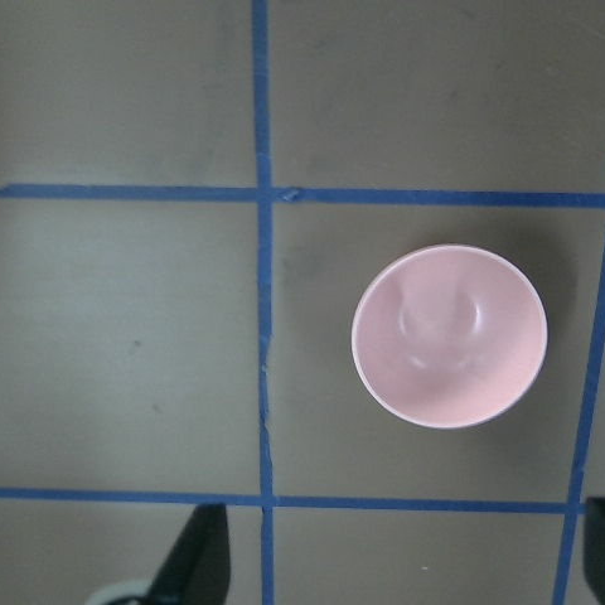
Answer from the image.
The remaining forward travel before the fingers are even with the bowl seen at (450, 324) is 253 millimetres.
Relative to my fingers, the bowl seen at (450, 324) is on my right.
